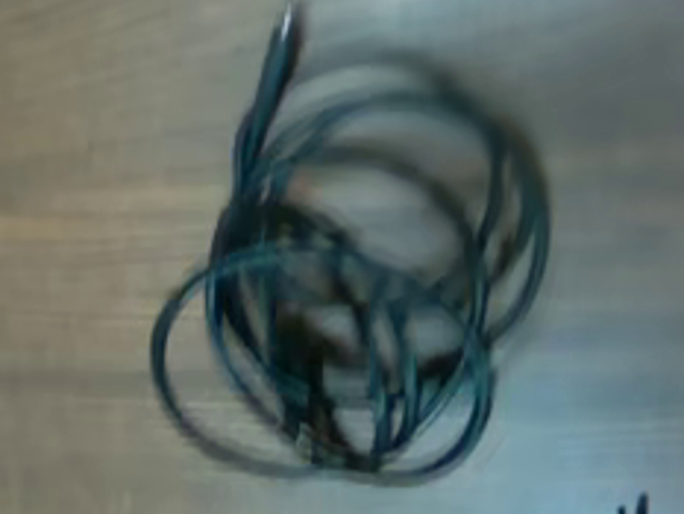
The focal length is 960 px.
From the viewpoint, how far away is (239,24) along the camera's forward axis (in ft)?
1.060

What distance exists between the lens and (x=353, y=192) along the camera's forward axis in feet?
1.085

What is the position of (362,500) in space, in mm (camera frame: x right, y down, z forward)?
(6, 91, 363)

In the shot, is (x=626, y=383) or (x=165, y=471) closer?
(x=626, y=383)

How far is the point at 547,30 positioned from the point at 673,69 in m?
0.037

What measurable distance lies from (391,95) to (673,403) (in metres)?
0.134

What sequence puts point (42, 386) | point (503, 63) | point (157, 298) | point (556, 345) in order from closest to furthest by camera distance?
point (503, 63) < point (556, 345) < point (157, 298) < point (42, 386)

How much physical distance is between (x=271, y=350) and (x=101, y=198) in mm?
87

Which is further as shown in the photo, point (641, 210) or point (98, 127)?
point (98, 127)

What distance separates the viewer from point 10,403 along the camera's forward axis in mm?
390

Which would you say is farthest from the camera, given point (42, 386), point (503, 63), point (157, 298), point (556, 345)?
point (42, 386)

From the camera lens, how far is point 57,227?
1.186 ft

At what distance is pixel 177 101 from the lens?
0.336m

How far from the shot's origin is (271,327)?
1.135 feet

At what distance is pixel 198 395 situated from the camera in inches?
14.45

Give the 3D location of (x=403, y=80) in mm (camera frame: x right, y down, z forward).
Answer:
(18, -57, 316)

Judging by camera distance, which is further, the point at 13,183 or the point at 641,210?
the point at 13,183

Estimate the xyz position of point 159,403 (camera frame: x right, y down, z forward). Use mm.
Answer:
(-73, 58, 372)

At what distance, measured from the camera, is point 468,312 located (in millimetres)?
332

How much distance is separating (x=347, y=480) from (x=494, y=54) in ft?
0.532

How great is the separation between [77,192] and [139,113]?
4.2cm

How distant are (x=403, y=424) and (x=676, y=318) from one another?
3.74 inches

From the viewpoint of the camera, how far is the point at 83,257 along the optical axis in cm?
36.2
